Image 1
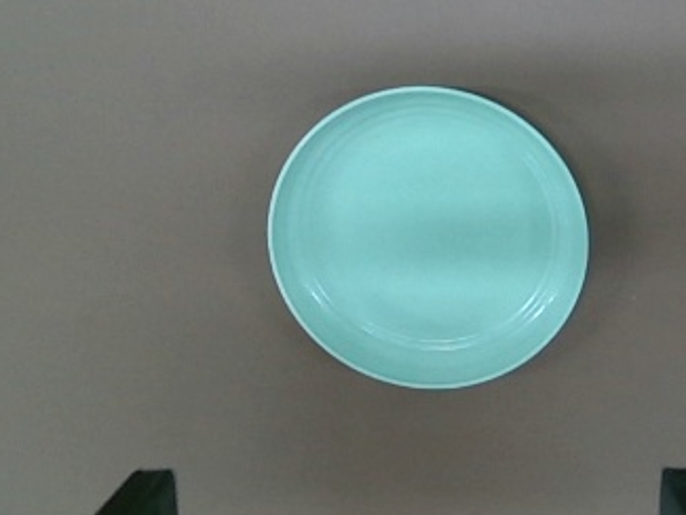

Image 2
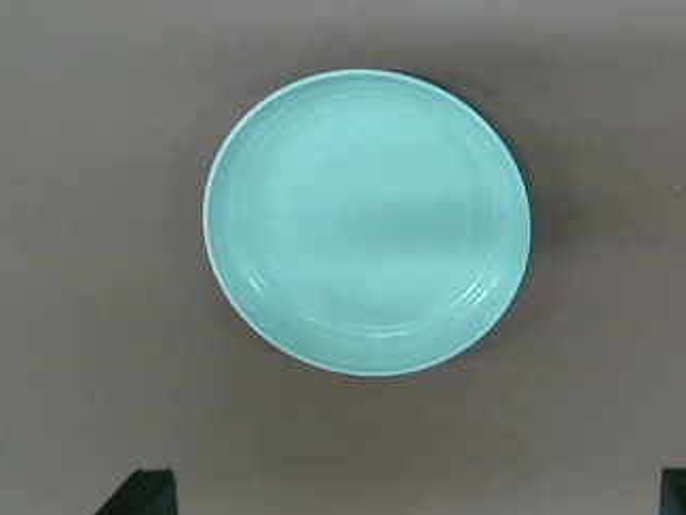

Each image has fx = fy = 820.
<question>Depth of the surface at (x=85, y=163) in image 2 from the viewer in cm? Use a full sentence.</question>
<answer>The surface at (x=85, y=163) in image 2 sits 53 centimetres from the camera.</answer>
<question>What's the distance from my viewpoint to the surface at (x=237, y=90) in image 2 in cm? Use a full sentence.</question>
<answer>Seen from the camera, the surface at (x=237, y=90) in image 2 lies at a depth of 50 centimetres.</answer>
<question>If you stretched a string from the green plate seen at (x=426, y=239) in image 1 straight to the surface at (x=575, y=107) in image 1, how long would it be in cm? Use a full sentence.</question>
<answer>Going straight from the green plate seen at (x=426, y=239) in image 1 to the surface at (x=575, y=107) in image 1 covers 12 centimetres.</answer>
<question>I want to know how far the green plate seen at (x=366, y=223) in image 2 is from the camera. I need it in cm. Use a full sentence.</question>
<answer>Along the camera's viewing axis, the green plate seen at (x=366, y=223) in image 2 is 52 centimetres out.</answer>
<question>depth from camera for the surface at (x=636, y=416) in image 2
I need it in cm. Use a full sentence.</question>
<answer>The scene depth at the surface at (x=636, y=416) in image 2 is 55 centimetres.</answer>
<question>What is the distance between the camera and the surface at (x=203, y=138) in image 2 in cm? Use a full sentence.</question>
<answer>The camera is separated from the surface at (x=203, y=138) in image 2 by 52 centimetres.</answer>
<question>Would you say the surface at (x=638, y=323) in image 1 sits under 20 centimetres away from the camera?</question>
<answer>no</answer>
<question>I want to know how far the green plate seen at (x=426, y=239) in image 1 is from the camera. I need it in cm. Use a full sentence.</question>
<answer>The distance between the lens and the green plate seen at (x=426, y=239) in image 1 is 52 centimetres.</answer>
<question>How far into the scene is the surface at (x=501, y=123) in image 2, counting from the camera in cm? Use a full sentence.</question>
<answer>The estimated depth of the surface at (x=501, y=123) in image 2 from the camera is 48 centimetres.</answer>
